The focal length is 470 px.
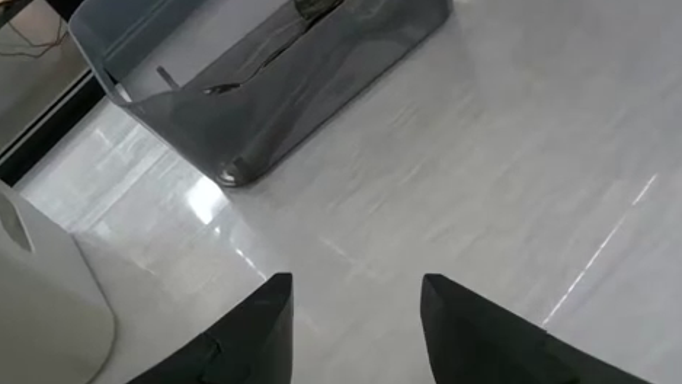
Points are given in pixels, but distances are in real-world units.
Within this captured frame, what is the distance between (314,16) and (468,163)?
0.154 meters

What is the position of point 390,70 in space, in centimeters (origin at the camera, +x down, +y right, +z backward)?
(-7.0, 2.8, -27.7)

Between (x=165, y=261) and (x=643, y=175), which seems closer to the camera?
(x=643, y=175)

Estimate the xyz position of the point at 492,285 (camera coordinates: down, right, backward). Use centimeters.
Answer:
(3.7, 6.0, -18.9)

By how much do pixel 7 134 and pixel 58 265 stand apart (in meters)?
2.491

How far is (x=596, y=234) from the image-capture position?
186 mm

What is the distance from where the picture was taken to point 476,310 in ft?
0.276

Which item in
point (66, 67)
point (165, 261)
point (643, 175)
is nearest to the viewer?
point (643, 175)

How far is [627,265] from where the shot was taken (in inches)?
6.92

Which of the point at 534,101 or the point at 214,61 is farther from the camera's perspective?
the point at 214,61

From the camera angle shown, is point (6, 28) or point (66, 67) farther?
point (6, 28)

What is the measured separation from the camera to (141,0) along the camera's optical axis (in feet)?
1.039

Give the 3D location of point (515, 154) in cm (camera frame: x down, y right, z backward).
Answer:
(-1.7, 7.8, -21.7)

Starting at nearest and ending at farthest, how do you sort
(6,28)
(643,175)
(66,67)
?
(643,175), (66,67), (6,28)

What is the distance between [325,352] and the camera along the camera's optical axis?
196 millimetres

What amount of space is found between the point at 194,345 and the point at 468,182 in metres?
0.172

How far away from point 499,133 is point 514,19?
7.9 centimetres

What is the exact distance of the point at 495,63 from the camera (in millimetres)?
252

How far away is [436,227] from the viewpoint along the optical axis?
0.692 feet

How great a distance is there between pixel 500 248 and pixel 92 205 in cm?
25.8

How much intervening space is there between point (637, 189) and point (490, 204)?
55mm

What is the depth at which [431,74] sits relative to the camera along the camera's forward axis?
264mm

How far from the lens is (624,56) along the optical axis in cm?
22.7
